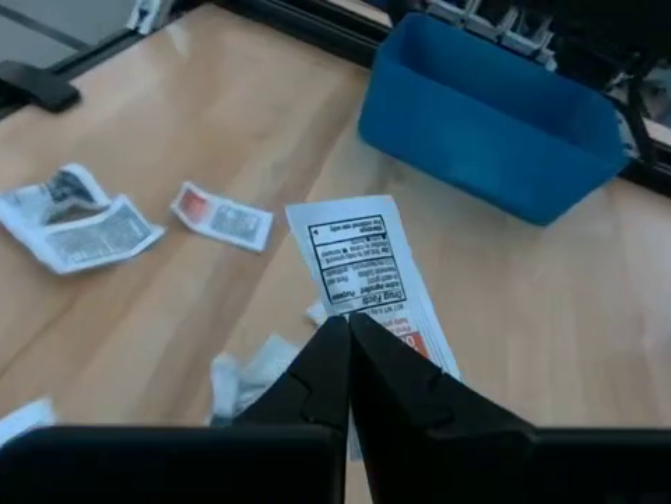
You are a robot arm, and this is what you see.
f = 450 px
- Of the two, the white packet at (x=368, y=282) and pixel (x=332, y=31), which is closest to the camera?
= white packet at (x=368, y=282)
